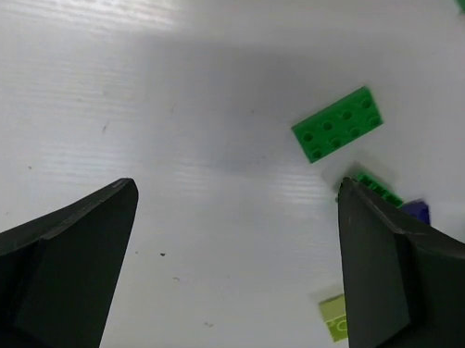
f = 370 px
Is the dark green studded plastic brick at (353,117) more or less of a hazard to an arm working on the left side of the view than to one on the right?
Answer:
less
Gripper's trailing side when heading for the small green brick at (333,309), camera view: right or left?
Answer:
left
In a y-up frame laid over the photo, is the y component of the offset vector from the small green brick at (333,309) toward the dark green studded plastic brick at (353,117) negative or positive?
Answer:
positive
